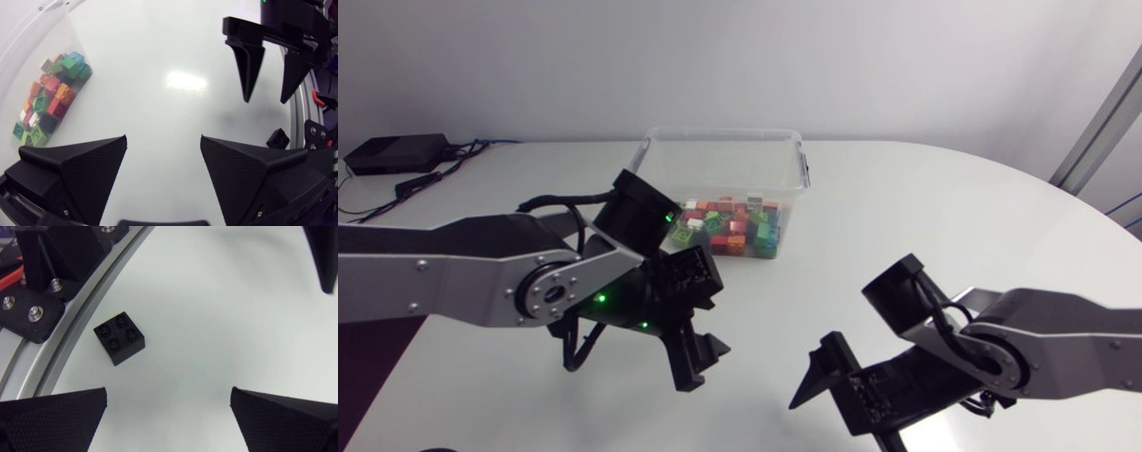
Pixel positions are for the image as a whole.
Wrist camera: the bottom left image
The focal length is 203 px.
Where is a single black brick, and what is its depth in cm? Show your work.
Position in the image: (119, 336)
Opposite edges: (103, 348), (137, 327)
Size in the image = √((137 − 103)² + (348 − 327)²) = 40 px
Physical size ≈ 3.1 cm
Depth = focal length × physical size / size in the image = 203 × 3.1 / 40 = 15.7 cm
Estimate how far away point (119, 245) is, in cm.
19.0
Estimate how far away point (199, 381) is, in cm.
16.7
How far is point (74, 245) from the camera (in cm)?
13.4
